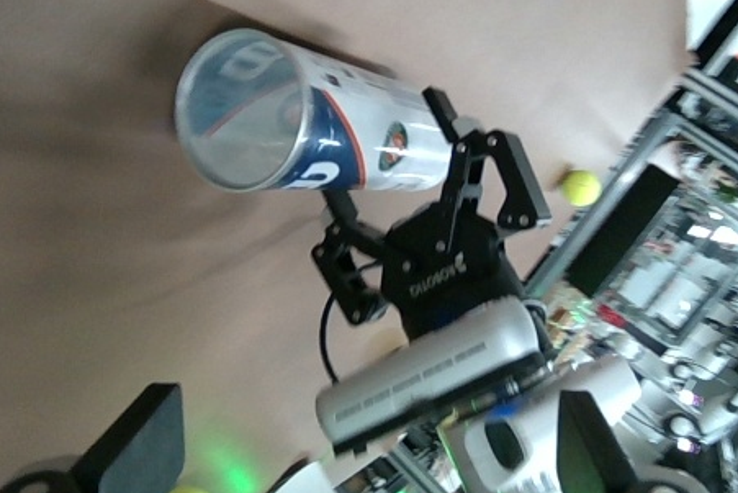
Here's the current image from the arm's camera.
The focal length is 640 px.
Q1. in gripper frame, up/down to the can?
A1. Jog 8.4 centimeters up.

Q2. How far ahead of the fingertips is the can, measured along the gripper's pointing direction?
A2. Looks like 13.5 centimeters.

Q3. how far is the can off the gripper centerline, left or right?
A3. Just about 5.4 centimeters left.

